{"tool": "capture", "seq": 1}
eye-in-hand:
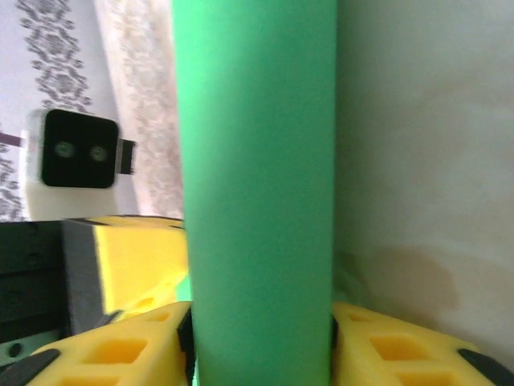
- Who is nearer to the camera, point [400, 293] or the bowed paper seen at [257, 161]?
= bowed paper seen at [257, 161]
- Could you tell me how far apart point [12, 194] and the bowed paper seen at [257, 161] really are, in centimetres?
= 58.6
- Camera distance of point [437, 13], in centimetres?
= 6.2
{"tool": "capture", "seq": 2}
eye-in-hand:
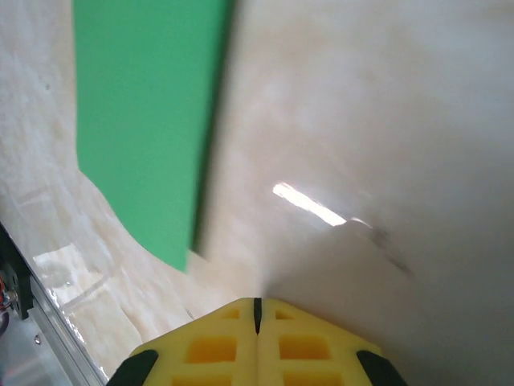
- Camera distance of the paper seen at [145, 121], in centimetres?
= 11.3
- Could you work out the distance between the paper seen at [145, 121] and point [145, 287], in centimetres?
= 7.5
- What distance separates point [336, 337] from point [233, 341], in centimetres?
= 2.3
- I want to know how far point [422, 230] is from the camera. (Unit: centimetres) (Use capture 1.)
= 7.6
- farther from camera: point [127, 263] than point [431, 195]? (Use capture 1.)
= yep
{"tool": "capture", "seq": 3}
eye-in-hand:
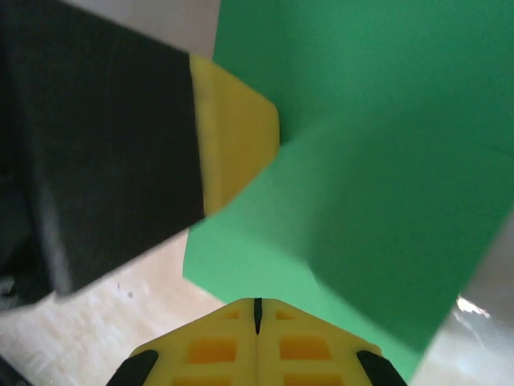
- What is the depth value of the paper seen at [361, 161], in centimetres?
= 9.1
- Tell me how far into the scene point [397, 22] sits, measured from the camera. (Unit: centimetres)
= 7.7
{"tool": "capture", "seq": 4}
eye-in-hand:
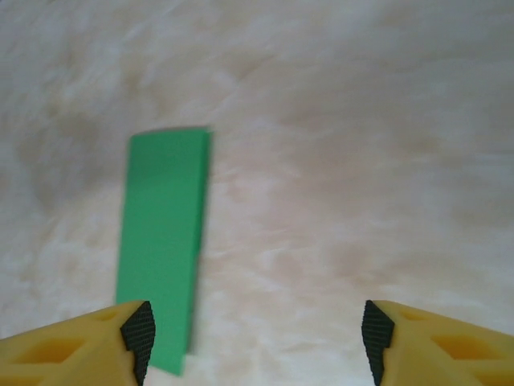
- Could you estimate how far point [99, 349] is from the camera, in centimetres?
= 6.6
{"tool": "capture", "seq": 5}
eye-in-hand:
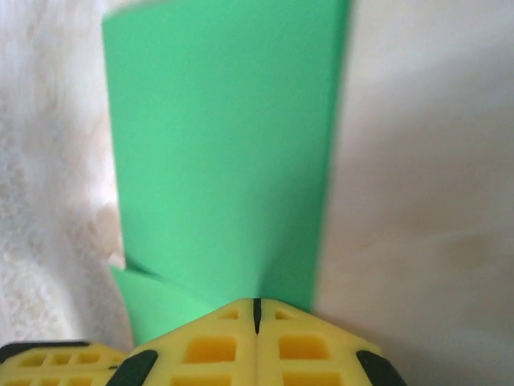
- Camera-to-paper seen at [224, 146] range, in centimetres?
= 9.2
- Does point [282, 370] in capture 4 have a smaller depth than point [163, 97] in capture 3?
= nope
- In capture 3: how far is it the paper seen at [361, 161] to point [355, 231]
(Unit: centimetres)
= 2.2
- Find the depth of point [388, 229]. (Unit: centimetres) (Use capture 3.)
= 9.2
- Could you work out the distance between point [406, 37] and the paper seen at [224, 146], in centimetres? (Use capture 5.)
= 5.3
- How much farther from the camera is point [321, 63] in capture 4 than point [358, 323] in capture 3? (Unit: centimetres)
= 11.4
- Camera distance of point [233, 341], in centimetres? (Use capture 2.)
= 7.0
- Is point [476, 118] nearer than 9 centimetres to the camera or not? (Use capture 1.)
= yep
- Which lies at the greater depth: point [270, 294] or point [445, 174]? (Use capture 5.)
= point [270, 294]
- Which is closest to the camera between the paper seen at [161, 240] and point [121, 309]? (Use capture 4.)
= point [121, 309]
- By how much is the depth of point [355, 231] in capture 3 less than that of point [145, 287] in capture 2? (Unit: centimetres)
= 4.6
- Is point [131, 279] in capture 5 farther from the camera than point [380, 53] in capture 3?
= yep
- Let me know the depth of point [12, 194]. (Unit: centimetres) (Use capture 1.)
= 49.9
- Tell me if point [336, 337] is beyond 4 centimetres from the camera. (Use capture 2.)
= yep
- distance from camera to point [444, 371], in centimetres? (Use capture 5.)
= 6.5
